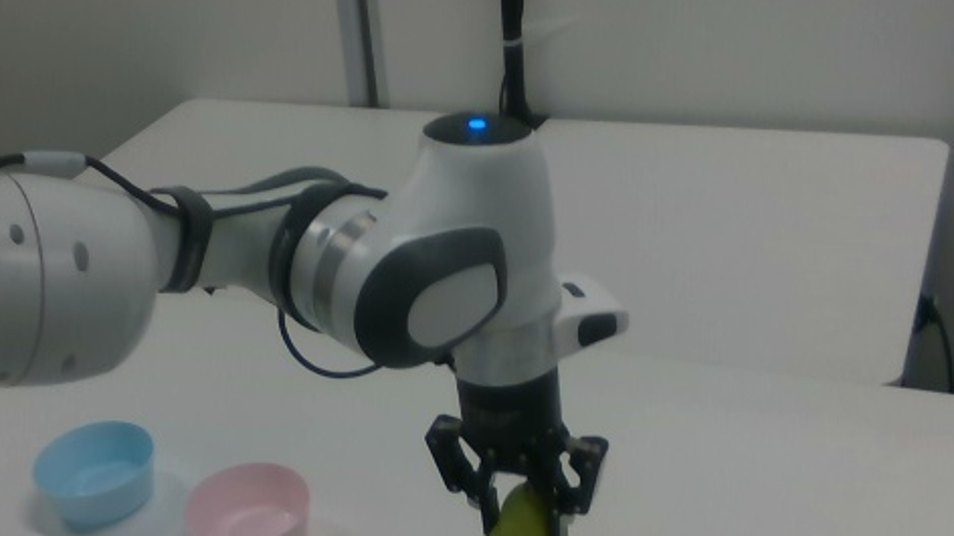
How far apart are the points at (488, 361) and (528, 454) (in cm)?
10.5
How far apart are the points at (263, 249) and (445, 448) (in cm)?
23.7
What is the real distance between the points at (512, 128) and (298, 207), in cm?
14.6
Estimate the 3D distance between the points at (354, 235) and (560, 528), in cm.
32.7
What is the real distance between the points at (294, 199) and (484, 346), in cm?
16.2
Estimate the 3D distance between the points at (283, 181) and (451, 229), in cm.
13.6
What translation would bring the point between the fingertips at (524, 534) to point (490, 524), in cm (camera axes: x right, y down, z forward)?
-2.8, -0.8, -0.1
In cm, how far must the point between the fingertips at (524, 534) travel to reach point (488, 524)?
3.1
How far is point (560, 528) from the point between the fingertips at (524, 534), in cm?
4.0
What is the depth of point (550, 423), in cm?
88.6
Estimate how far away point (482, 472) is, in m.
0.939
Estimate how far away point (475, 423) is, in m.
0.887
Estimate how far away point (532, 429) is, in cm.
87.8
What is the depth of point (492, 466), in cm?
93.1
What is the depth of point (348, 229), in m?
0.762
